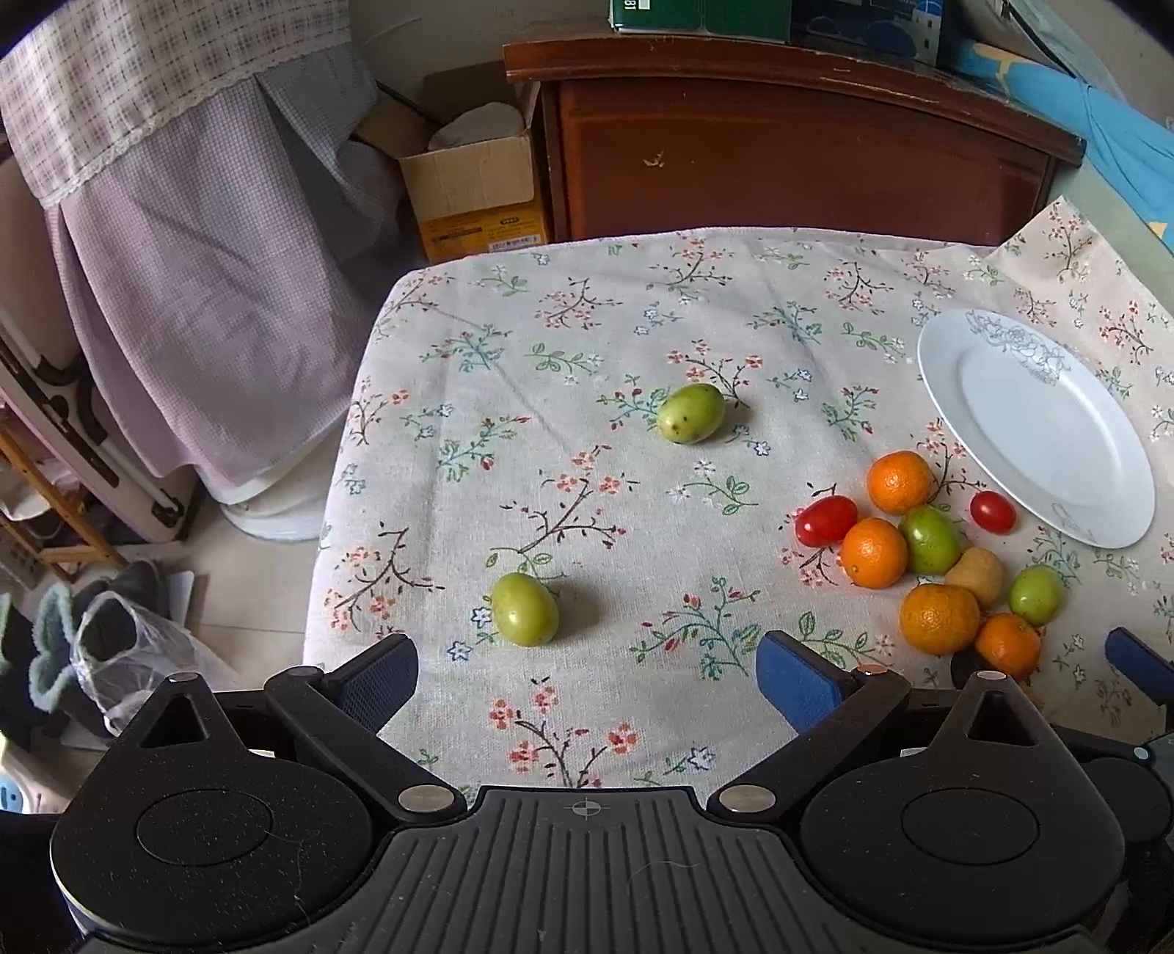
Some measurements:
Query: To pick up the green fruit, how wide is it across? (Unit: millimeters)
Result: 25
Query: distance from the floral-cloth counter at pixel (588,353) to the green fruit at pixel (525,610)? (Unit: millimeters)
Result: 171
